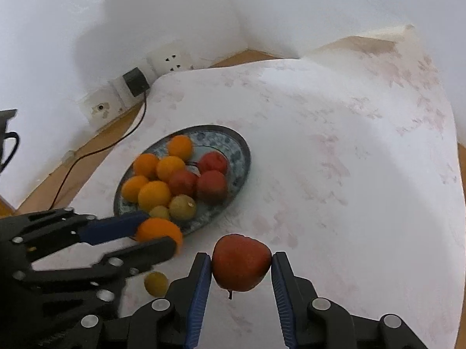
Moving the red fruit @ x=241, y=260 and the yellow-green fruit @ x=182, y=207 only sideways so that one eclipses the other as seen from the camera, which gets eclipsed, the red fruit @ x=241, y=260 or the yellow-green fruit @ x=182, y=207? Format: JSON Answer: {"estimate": "the yellow-green fruit"}
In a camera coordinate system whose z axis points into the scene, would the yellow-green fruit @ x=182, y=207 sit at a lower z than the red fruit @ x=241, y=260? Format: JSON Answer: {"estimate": "no"}
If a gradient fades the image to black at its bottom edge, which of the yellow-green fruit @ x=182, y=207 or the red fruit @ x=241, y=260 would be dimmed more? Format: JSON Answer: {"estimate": "the red fruit"}
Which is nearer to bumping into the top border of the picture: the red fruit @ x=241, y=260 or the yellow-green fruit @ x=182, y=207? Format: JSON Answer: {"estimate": "the yellow-green fruit"}
